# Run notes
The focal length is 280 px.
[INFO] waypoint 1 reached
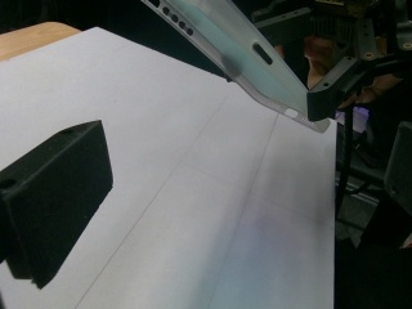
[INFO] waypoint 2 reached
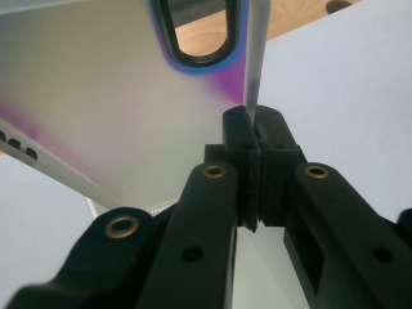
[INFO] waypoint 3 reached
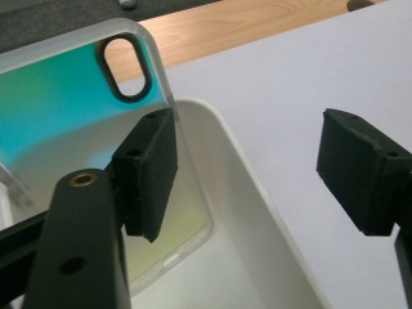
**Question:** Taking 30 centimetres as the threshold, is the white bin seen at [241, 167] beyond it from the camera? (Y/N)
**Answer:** N

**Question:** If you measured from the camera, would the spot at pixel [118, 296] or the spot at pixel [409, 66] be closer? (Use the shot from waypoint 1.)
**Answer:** the spot at pixel [409, 66]

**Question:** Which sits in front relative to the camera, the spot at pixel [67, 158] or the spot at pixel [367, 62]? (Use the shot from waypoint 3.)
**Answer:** the spot at pixel [67, 158]

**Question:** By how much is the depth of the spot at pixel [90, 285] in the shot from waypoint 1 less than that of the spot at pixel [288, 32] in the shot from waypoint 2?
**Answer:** 13.1 centimetres

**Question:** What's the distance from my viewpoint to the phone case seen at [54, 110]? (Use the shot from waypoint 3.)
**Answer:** 11.6 centimetres

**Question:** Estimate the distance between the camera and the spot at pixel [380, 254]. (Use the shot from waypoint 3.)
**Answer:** 19.8 centimetres

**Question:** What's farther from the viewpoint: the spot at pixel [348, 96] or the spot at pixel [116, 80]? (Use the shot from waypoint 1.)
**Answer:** the spot at pixel [116, 80]

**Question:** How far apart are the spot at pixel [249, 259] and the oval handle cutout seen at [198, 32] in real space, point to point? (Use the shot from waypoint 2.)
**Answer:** 30.2 centimetres

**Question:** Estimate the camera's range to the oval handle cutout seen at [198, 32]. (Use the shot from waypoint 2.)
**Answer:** 38.7 centimetres

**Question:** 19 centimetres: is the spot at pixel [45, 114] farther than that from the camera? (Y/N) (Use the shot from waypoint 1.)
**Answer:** Y

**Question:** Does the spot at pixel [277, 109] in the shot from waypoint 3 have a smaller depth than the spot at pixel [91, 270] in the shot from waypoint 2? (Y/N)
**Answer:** N

